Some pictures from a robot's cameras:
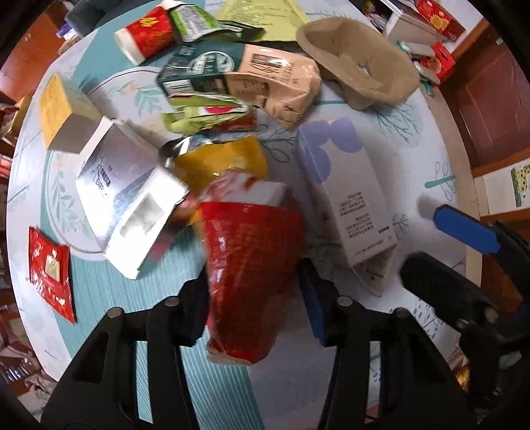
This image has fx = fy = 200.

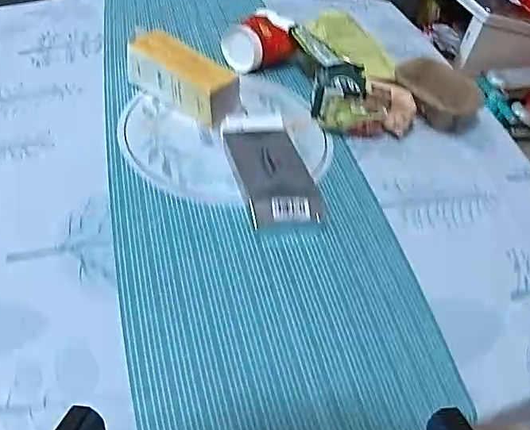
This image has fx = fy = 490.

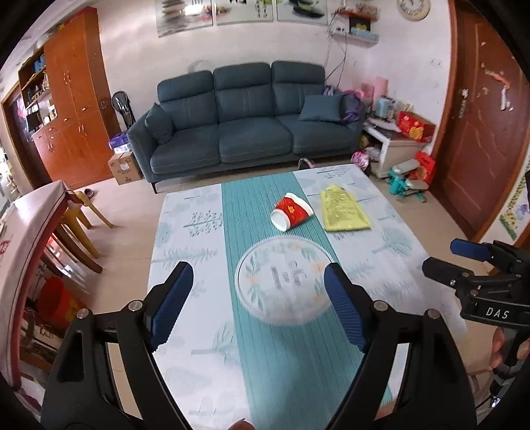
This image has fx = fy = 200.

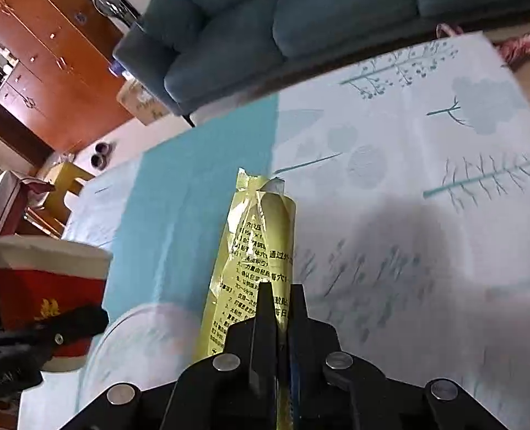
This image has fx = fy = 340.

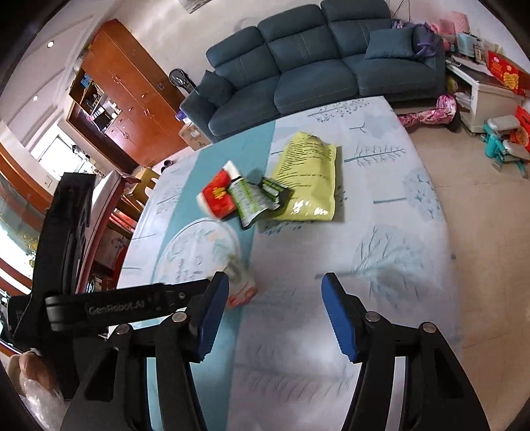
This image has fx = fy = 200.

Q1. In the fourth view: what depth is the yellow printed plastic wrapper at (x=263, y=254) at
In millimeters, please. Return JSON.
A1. {"result_mm": 128}

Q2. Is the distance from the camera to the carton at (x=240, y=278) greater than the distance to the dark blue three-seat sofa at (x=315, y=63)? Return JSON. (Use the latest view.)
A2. {"result": false}

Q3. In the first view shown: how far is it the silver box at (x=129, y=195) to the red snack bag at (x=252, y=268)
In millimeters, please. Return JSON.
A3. {"result_mm": 71}

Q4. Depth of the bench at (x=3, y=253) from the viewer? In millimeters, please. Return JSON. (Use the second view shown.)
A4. {"result_mm": 329}

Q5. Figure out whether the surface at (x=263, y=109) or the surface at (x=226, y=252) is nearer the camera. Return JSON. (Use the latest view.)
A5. {"result": "surface at (x=226, y=252)"}

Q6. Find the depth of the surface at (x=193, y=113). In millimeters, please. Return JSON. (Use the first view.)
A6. {"result_mm": 105}

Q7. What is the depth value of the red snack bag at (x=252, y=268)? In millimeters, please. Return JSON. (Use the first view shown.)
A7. {"result_mm": 83}

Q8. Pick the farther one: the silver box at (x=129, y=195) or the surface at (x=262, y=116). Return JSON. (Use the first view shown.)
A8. {"result": "surface at (x=262, y=116)"}

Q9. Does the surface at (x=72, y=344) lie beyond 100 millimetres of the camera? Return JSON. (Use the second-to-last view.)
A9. {"result": true}

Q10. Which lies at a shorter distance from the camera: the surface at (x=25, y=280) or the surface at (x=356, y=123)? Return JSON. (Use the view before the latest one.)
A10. {"result": "surface at (x=25, y=280)"}

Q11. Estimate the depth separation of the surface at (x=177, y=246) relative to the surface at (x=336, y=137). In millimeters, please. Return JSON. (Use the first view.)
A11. {"result_mm": 26}

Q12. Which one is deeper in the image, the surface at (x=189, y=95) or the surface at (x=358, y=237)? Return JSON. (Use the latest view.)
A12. {"result": "surface at (x=189, y=95)"}

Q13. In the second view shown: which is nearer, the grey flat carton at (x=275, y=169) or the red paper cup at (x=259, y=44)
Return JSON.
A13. {"result": "grey flat carton"}

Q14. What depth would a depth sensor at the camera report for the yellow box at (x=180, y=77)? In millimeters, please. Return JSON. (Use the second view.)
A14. {"result_mm": 431}

